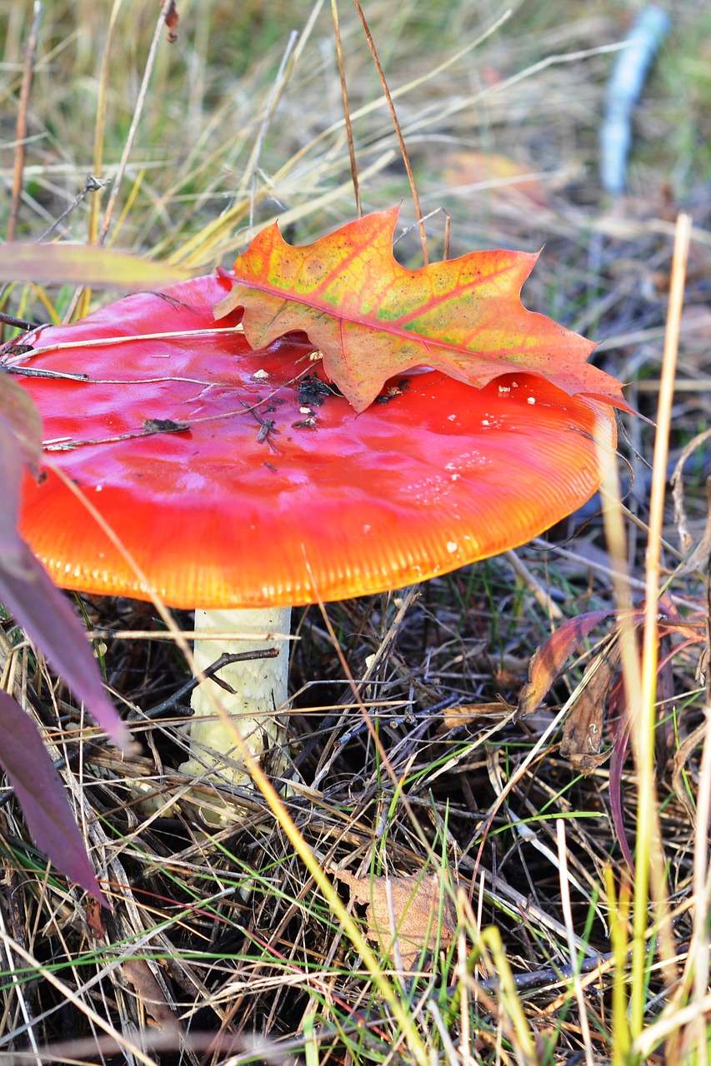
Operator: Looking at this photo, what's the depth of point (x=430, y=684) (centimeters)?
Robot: 43.4 cm.
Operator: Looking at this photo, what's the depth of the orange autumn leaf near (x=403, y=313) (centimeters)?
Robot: 38.3 cm.
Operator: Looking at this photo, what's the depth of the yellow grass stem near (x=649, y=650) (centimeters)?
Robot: 30.7 cm.
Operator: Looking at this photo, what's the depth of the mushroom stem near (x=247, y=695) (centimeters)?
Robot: 40.5 cm.
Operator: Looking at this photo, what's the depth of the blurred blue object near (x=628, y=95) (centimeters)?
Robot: 100.4 cm.
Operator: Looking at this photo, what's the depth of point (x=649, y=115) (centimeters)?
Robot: 102.4 cm.
